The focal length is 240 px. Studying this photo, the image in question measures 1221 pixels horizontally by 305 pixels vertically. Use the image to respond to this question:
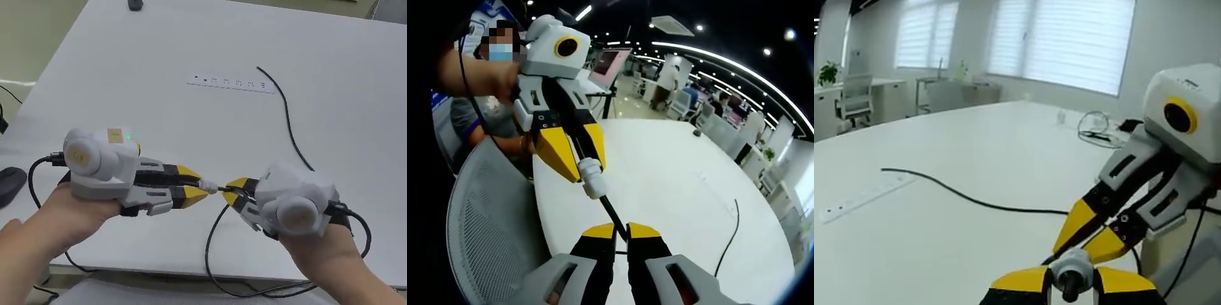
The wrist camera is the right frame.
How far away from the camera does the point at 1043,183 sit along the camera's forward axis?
66.6 cm

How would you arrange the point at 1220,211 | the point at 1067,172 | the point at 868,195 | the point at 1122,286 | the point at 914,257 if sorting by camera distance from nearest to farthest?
the point at 1122,286, the point at 914,257, the point at 868,195, the point at 1067,172, the point at 1220,211

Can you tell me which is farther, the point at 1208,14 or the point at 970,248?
the point at 1208,14

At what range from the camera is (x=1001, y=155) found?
838mm

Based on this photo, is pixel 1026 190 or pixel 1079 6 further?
pixel 1079 6

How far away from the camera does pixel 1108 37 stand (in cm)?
209.6

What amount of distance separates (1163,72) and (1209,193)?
9.9cm

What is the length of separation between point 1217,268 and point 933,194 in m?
0.580

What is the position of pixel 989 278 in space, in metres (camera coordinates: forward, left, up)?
(0.336, 0.053, -0.195)

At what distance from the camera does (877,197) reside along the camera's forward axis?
0.498m

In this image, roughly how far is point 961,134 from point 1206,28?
7.542 feet

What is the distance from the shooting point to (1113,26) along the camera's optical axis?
2033mm

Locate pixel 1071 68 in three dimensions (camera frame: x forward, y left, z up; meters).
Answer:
(2.389, -0.546, 0.903)

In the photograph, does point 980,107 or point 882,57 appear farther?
point 882,57

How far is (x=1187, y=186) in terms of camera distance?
141 millimetres

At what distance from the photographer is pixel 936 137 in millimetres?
955

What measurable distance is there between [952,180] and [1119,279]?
1.909ft

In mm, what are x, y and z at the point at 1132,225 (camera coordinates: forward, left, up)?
(152, -82, -54)

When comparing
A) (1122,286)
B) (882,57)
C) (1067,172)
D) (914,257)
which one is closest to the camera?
(1122,286)

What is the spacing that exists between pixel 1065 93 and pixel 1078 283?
252.7 cm

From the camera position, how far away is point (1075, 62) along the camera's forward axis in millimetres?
2344

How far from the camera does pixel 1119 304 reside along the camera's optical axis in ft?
0.216

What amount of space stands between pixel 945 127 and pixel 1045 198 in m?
0.701
